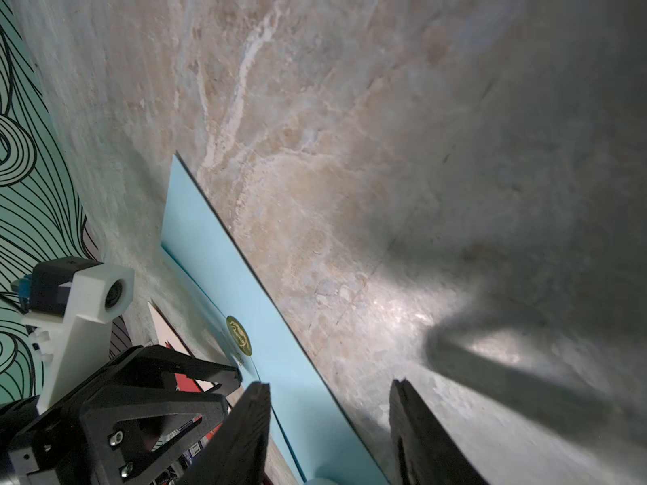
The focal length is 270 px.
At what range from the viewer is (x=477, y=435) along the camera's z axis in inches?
3.76

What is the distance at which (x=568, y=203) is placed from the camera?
2.40 inches

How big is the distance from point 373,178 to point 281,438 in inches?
7.95

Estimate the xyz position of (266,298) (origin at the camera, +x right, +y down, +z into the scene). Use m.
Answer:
(-0.032, 0.030, 0.156)

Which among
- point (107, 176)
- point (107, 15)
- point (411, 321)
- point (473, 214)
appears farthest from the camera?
point (107, 176)

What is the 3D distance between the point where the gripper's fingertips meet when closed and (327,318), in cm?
3.5

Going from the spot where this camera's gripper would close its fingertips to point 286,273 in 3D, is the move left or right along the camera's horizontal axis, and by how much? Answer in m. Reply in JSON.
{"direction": "left", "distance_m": 0.019}

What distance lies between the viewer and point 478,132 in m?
0.07

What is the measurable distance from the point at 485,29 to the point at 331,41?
43 millimetres

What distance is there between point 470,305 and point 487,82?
56mm

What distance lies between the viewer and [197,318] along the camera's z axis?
0.25 meters

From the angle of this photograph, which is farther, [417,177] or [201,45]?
[201,45]

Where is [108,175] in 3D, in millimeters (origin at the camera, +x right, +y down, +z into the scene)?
(-240, -70, 303)

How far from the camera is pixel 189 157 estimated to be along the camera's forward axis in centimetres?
17.0

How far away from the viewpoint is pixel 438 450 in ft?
0.21

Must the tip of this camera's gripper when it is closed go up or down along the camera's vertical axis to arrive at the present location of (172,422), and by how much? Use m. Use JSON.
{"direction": "down", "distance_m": 0.072}

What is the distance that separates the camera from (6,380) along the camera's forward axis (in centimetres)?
49.6

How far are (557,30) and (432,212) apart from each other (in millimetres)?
44

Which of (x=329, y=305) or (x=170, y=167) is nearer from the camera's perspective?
(x=329, y=305)

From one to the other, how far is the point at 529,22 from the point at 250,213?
4.76 inches

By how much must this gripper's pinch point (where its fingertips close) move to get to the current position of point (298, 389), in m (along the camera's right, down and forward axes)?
(-0.016, 0.033, 0.069)

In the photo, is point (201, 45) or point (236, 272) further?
point (236, 272)

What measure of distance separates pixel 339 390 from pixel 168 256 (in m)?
0.20

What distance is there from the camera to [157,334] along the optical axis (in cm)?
38.5

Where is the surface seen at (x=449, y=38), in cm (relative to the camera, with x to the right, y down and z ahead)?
(3.0, -4.6, 6.5)

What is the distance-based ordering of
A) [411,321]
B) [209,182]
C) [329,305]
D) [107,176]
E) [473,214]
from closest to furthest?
[473,214] → [411,321] → [329,305] → [209,182] → [107,176]

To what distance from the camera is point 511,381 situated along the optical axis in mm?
82
